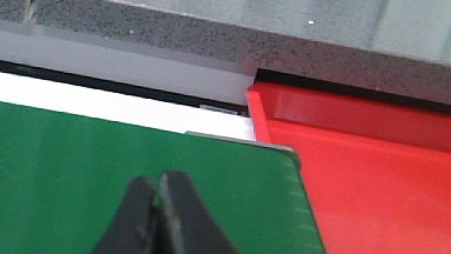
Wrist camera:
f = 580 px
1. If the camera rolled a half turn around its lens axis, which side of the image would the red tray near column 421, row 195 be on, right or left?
Left.
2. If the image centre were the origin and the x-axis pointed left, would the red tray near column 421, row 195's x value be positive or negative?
Negative.
